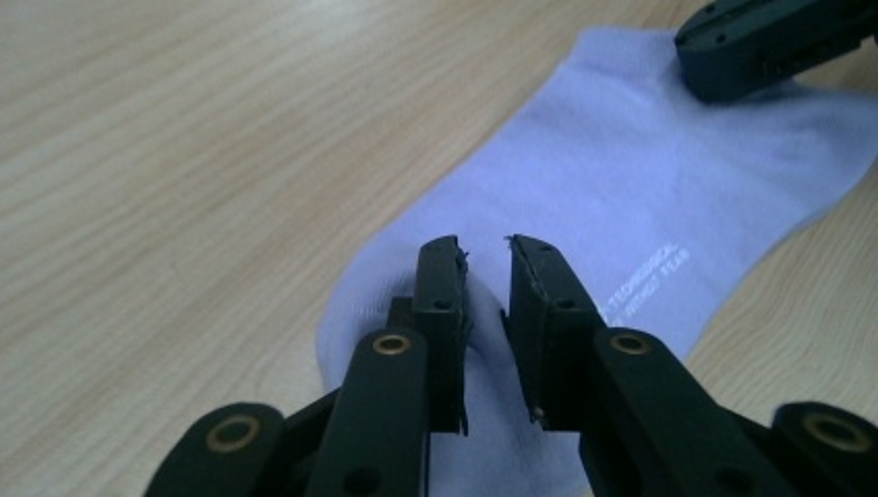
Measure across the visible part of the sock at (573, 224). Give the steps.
Real span ≈ 8.0 cm
Edge pixels: (484, 145), (697, 334)
Apparent span = √((697 − 484)² + (334 − 145)²) = 285 px
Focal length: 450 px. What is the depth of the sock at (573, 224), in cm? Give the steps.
Distance = focal length × real span ÷ apparent span = 450 × 8.0 ÷ 285 = 12.6 cm
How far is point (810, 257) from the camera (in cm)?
14.0
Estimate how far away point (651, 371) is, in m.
0.062
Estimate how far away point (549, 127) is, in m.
0.142
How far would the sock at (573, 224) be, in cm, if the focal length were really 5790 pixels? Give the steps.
Distance = focal length × real span ÷ apparent span = 5790 × 8.0 ÷ 285 = 162.5 cm
